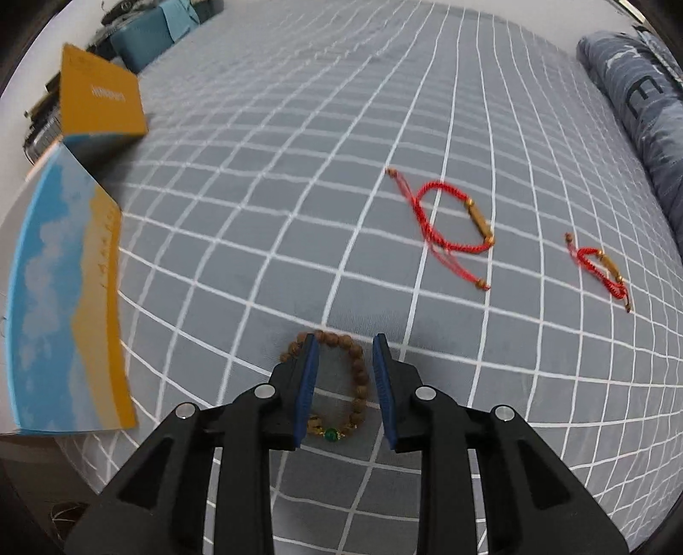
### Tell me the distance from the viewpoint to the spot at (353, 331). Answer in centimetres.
around 15.3 cm

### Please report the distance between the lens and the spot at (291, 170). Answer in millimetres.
around 210 mm

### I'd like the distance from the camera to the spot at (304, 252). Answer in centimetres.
around 17.5 cm

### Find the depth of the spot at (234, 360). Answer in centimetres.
around 14.7 cm

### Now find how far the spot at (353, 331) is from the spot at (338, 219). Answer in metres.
around 0.081 m

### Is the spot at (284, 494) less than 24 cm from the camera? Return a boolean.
true

